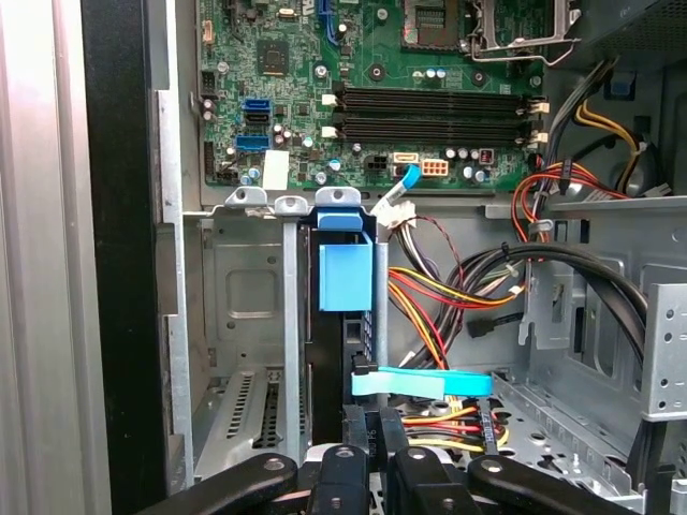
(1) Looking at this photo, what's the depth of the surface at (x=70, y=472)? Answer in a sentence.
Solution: I'd estimate 31.6 centimeters.
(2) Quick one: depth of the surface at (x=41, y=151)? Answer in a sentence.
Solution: The surface at (x=41, y=151) sits about 29.0 centimeters away.
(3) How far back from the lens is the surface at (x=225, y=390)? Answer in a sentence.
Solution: It's about 27.7 centimeters away.
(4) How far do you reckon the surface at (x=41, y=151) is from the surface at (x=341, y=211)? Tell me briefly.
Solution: Close to 25.1 centimeters.
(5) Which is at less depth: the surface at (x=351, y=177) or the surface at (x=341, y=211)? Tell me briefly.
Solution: The surface at (x=341, y=211), it seems.
